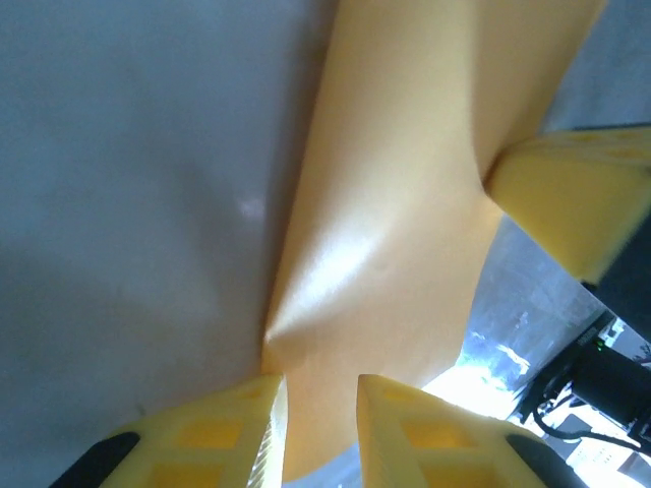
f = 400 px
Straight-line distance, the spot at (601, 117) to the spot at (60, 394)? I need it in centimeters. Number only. 20.0
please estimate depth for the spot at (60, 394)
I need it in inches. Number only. 2.6
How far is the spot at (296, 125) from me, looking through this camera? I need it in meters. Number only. 0.071
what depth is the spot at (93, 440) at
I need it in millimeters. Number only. 75
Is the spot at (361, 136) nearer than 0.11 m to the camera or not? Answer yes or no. yes
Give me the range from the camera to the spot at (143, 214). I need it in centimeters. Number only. 6.1
